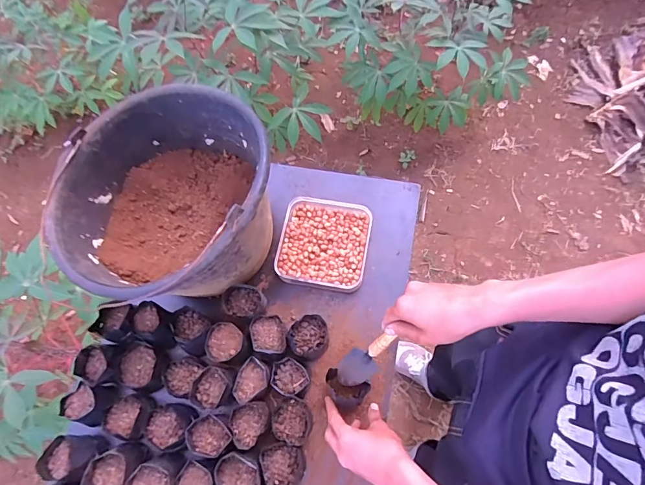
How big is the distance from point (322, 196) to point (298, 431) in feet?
1.328

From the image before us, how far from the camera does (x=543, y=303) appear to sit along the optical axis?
40.2 centimetres

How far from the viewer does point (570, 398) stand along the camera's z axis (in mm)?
368

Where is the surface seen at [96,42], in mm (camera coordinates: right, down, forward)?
(-762, -673, 1346)

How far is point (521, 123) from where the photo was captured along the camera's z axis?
171.1cm

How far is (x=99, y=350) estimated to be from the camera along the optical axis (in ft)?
2.138

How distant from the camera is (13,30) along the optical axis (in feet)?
4.510

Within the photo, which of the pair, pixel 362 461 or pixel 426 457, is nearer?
pixel 362 461

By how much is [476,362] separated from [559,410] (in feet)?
0.552

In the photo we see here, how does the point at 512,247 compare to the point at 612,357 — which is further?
the point at 512,247

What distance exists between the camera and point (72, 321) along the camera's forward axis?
3.927 ft

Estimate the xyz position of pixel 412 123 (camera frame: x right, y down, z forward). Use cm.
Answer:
(34.2, -45.4, 152.6)

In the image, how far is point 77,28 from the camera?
137.8 centimetres

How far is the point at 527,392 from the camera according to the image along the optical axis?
16.56 inches

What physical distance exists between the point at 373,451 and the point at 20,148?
5.996 ft

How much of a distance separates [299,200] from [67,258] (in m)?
0.368

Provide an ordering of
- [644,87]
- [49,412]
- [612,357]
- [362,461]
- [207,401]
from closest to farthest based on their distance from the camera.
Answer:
1. [612,357]
2. [362,461]
3. [207,401]
4. [49,412]
5. [644,87]

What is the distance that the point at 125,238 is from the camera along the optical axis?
63.7 centimetres

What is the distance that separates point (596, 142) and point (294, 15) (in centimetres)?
133.3

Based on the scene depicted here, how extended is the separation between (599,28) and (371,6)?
47.29 inches

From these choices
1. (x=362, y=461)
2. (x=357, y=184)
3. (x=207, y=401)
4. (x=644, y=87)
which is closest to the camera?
(x=362, y=461)

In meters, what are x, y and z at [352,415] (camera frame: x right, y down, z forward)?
(0.047, 0.268, 0.618)

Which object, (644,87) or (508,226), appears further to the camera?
(644,87)
